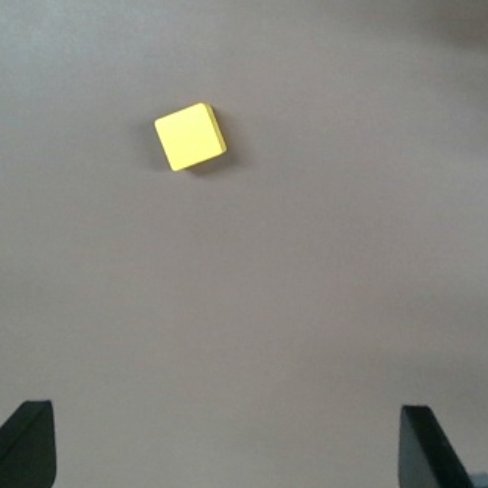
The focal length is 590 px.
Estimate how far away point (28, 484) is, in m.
0.135
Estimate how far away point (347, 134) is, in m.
0.577
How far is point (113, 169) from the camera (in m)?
0.587
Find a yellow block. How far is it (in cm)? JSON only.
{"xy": [192, 139], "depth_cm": 53.2}
